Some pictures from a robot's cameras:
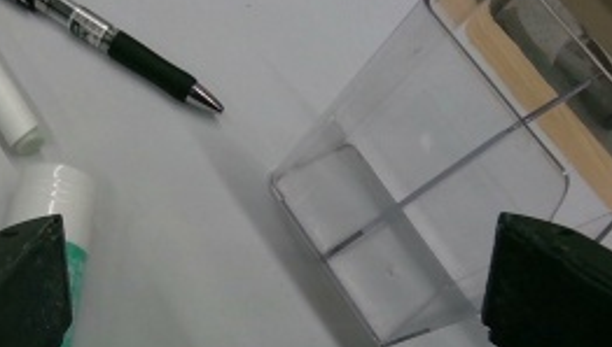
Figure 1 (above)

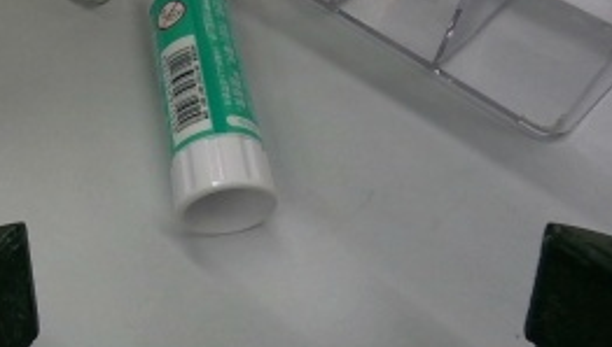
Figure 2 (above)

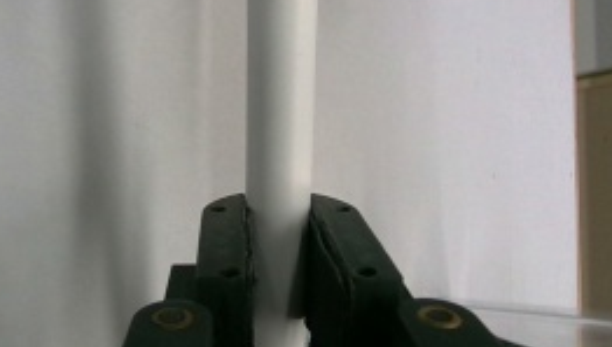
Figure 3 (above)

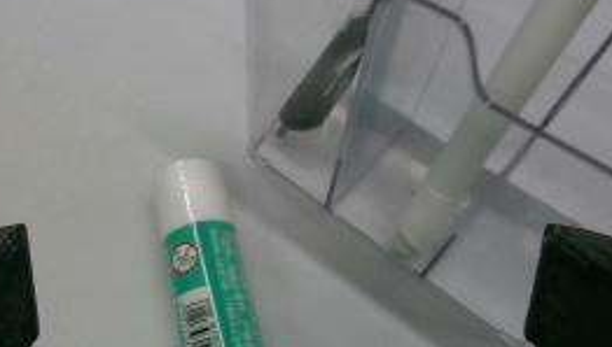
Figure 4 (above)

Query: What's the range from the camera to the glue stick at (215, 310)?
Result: about 14.6 centimeters
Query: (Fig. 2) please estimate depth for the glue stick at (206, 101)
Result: about 12.7 centimeters
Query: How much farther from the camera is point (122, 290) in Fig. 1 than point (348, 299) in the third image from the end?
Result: 3.6 centimeters
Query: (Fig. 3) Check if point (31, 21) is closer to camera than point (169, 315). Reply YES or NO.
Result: NO
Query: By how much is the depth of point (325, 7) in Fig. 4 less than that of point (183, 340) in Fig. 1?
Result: 4.2 centimeters
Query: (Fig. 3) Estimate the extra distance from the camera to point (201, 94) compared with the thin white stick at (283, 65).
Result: about 7.0 centimeters
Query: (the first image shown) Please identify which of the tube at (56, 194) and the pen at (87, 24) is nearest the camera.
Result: the tube
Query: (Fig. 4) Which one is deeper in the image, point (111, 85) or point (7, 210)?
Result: point (111, 85)
